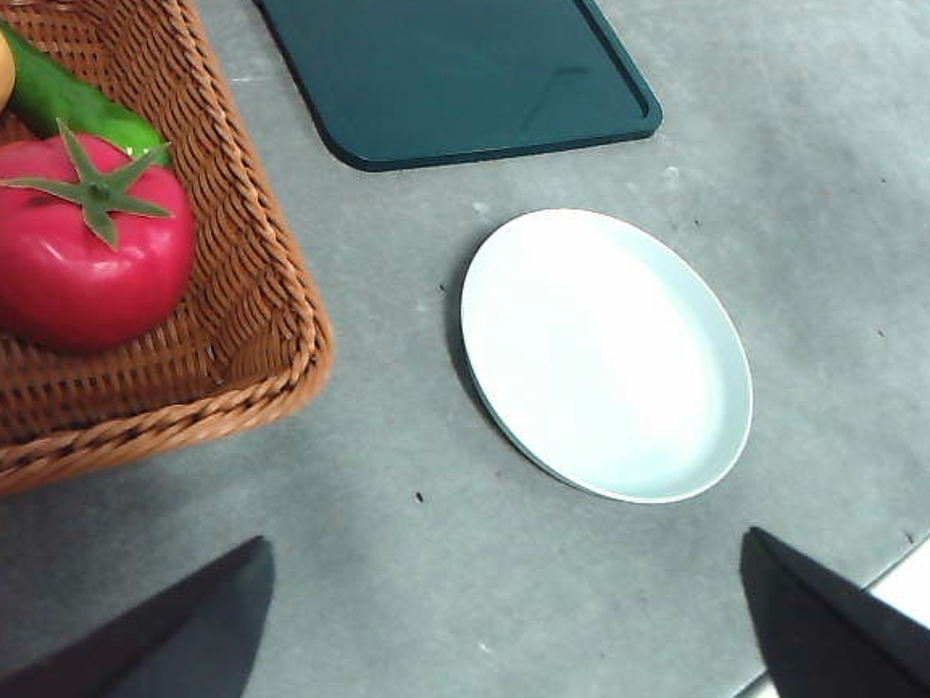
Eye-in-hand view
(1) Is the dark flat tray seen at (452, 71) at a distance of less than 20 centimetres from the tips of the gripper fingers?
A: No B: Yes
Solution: A
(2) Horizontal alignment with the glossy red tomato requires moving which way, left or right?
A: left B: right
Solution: A
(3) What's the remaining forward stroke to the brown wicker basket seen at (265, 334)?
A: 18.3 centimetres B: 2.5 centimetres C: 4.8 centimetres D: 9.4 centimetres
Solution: A
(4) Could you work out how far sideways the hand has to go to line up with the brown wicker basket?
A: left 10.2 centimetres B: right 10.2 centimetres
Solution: A
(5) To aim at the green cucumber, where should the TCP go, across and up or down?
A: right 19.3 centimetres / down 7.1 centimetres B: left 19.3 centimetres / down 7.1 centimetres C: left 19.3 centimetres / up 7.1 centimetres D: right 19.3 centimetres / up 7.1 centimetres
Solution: C
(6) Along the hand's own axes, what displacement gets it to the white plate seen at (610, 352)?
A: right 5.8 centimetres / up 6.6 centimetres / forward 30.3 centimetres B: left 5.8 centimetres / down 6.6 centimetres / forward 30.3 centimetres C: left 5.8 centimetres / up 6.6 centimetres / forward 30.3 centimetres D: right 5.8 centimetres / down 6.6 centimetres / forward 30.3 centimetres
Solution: D
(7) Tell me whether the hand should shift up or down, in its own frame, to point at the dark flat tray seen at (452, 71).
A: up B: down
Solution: A
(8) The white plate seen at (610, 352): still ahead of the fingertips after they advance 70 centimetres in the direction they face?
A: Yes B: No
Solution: B
